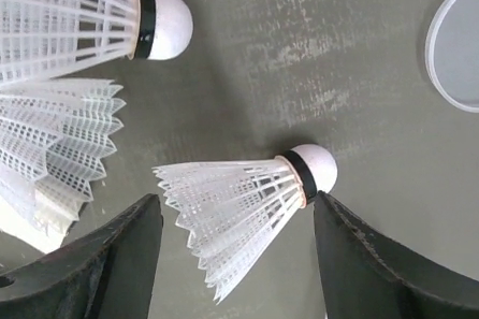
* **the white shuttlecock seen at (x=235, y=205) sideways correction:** Left: 2 mm.
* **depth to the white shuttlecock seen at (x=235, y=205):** 178 mm.
